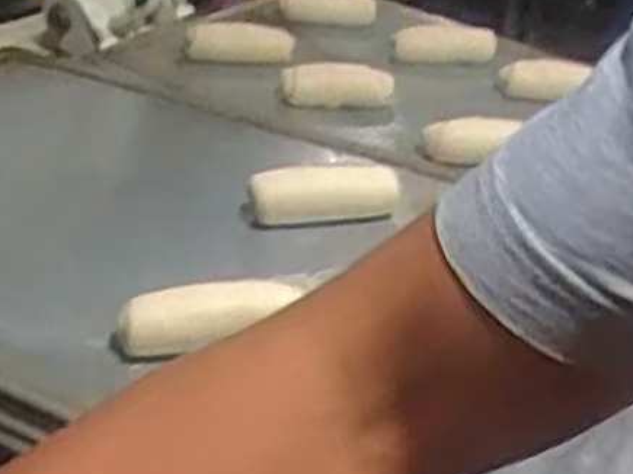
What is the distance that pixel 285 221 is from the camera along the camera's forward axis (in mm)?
617

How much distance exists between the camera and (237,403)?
25.5 centimetres

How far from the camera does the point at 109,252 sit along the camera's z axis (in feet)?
2.510

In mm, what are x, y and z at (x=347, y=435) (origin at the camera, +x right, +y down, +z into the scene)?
(8, 53, 256)

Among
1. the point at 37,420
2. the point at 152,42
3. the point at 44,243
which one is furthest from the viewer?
the point at 152,42

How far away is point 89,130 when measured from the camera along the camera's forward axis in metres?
0.741

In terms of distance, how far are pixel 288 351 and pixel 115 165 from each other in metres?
0.492

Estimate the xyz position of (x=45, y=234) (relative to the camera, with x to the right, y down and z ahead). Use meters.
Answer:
(-0.207, -0.002, 0.741)

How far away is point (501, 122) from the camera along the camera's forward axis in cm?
78.5

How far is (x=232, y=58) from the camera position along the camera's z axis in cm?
91.8

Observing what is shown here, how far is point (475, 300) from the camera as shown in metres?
0.244

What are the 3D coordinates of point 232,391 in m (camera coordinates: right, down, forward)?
(-0.022, 0.041, 0.257)

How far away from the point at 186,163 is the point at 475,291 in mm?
523

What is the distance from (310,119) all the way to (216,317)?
1.106 ft

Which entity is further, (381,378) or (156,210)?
(156,210)

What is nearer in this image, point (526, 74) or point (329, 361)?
point (329, 361)

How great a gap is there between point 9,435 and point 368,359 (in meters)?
0.283

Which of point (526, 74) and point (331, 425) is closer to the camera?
point (331, 425)

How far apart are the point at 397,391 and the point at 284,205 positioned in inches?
14.45

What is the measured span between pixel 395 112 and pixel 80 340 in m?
0.399

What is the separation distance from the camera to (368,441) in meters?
0.258

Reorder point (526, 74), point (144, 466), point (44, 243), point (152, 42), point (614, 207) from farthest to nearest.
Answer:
point (152, 42) → point (526, 74) → point (44, 243) → point (144, 466) → point (614, 207)

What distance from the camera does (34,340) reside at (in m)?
0.509
